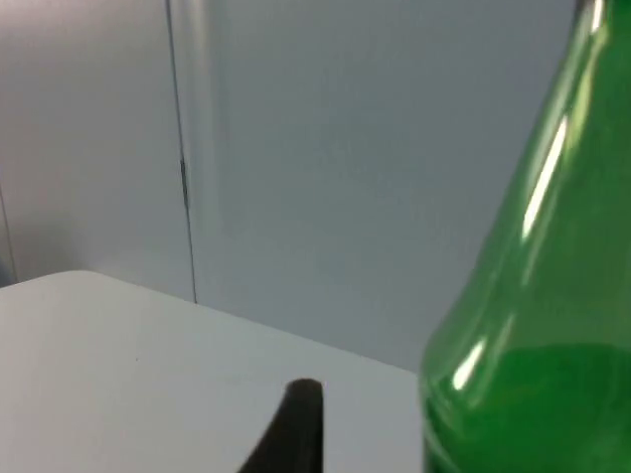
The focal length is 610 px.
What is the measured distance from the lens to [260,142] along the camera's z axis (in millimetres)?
487

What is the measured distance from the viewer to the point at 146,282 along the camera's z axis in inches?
25.33

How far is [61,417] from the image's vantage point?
1.319 feet

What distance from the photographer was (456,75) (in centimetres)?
37.0

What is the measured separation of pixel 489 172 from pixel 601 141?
6.4 cm

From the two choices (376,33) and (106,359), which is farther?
(106,359)

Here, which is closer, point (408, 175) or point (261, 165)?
point (408, 175)

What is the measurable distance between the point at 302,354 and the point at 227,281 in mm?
114

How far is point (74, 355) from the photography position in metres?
0.493

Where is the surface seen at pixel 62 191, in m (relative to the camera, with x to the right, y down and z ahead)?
(-0.289, -0.051, 0.706)

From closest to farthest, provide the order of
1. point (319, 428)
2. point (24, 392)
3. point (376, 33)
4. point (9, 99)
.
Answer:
1. point (319, 428)
2. point (376, 33)
3. point (24, 392)
4. point (9, 99)

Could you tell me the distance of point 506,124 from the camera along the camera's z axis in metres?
0.358

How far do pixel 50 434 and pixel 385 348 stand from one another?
0.234 m

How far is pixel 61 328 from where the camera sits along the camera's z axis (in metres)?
0.550

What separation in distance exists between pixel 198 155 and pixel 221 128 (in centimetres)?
4.2

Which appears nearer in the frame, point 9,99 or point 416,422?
point 416,422

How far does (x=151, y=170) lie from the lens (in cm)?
58.8

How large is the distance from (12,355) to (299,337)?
232 mm

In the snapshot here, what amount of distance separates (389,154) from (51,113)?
1.427 feet

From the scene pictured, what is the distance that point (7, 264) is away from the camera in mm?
857

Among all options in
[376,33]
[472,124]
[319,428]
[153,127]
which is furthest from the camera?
[153,127]

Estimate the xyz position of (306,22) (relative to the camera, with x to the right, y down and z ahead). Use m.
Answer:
(-0.006, -0.147, 0.429)

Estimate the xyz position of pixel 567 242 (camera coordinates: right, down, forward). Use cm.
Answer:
(14.3, 0.3, 35.3)
